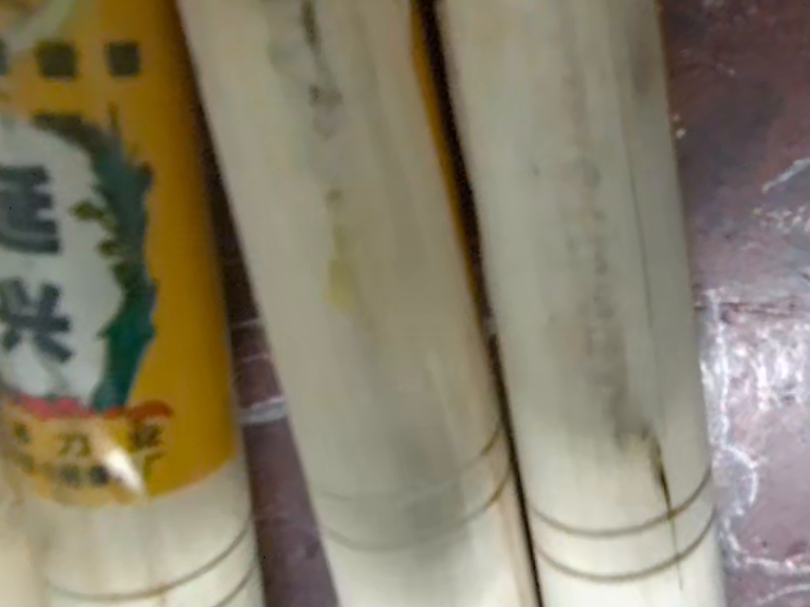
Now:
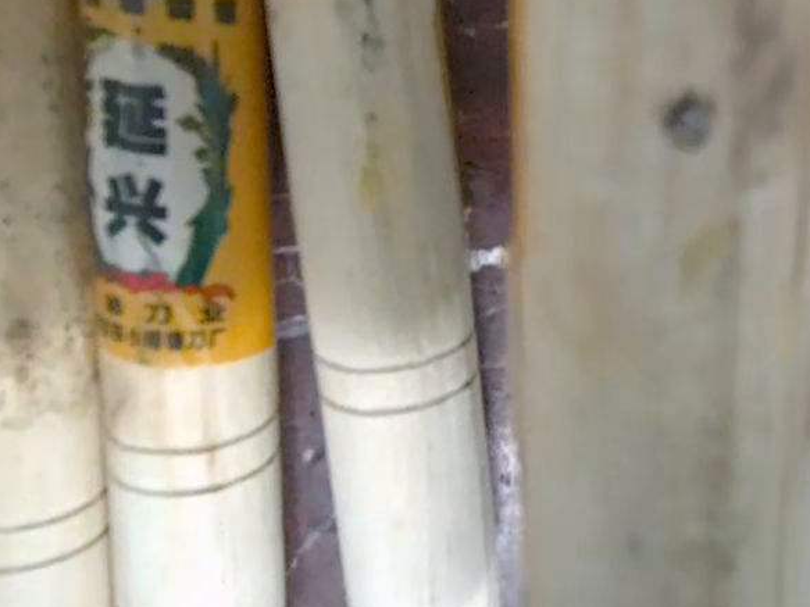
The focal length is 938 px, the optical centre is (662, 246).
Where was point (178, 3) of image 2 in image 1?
[53, 57]
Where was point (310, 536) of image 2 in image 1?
out of view
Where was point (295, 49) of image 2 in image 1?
[224, 106]
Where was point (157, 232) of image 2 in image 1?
[61, 348]
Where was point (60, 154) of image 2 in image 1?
out of view
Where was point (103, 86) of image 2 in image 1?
out of view
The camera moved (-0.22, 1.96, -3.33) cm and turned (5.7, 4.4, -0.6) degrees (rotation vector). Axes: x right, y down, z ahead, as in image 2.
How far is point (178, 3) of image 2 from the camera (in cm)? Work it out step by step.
Match in image 1: (53, 57)
Lens distortion: small, but non-square pixels can throw off triangulation
Estimated depth ≈ 11.5 cm
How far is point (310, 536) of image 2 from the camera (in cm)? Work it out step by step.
Match in image 1: out of view, so can't triangulate
Estimated depth ≈ 16.2 cm
